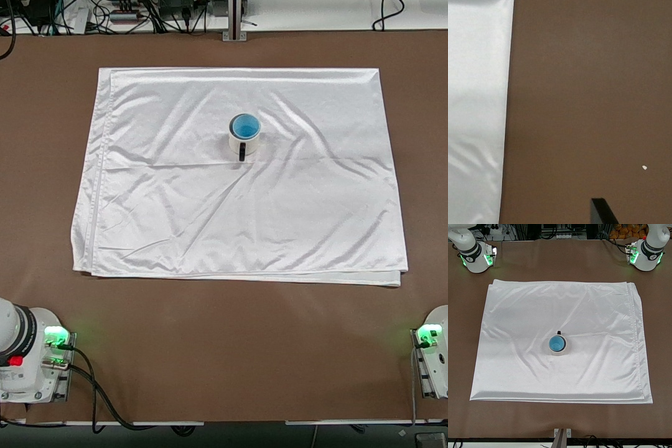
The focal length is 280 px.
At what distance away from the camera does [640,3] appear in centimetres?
57.4

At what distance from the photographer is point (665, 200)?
0.640 metres

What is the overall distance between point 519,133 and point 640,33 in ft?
1.054

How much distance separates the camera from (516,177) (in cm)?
60.8

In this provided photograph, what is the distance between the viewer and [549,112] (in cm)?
59.2

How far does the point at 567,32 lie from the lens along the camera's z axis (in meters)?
0.571

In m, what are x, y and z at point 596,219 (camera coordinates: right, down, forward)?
(0.017, 0.051, 0.140)

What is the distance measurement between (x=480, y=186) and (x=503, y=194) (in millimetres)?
54

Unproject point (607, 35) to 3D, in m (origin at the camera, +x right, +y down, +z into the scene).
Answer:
(0.094, -0.155, 0.578)

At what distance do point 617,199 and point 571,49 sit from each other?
0.336 m

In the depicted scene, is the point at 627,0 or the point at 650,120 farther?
the point at 650,120

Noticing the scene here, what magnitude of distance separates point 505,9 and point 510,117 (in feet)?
0.730

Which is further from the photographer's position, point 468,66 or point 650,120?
point 650,120

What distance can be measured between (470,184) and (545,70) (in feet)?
0.962

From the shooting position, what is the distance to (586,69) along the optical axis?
585 millimetres

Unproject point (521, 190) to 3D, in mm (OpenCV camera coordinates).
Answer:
(-83, 171, 613)

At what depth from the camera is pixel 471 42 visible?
1.830 feet

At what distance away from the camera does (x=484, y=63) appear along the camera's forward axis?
566mm

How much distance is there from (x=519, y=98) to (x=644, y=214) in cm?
36.9

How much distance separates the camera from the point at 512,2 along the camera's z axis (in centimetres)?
55.1

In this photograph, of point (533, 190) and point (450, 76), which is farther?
point (533, 190)
